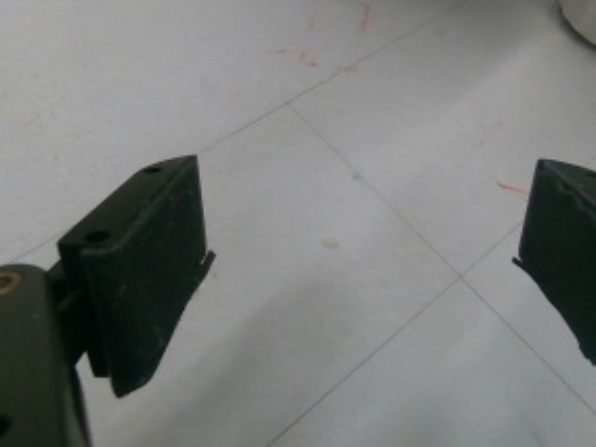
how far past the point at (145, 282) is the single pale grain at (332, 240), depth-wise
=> 0.072 m
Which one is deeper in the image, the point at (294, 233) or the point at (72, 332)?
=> the point at (294, 233)
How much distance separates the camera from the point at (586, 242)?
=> 0.078 m
